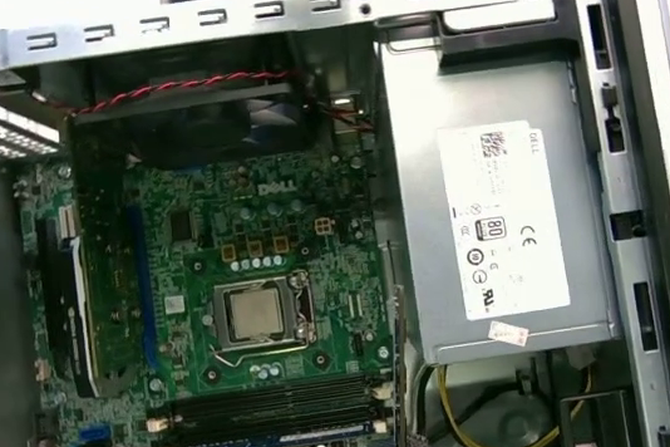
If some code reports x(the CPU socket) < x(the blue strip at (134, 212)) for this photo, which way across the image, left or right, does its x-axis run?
left

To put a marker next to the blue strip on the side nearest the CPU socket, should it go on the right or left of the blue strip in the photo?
right

